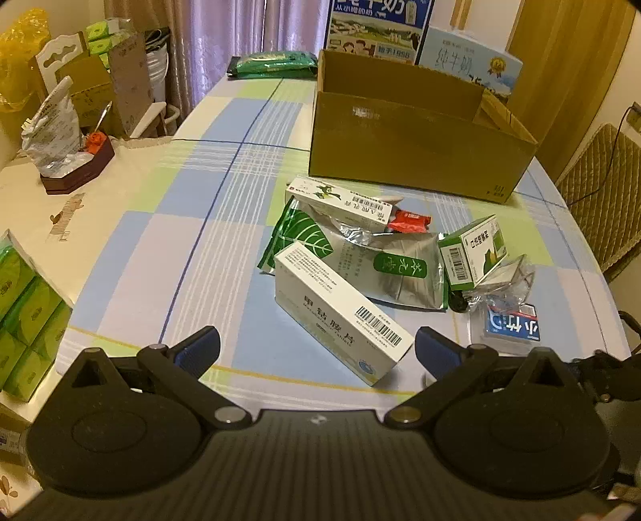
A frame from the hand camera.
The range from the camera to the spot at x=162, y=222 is 32.7 centimetres.
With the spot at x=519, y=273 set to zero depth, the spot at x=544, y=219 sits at 18.2 centimetres.
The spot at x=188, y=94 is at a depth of 144.7 centimetres.
